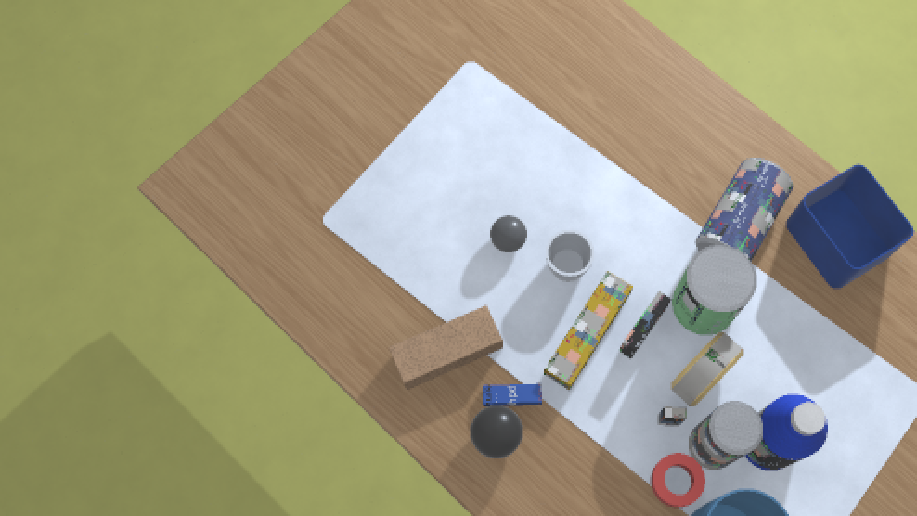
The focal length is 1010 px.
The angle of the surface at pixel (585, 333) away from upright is 90 degrees.
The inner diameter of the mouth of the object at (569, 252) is 2 inches.
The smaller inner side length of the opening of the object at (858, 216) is 3 inches.
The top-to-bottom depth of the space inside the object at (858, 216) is 3 inches.
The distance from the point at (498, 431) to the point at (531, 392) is 3 inches.
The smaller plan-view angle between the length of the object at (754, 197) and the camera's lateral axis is 57 degrees.
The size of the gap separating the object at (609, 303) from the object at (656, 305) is 1 inch.
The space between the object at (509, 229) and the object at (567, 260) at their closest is 1 inch.
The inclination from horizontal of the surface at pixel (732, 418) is 0 degrees.
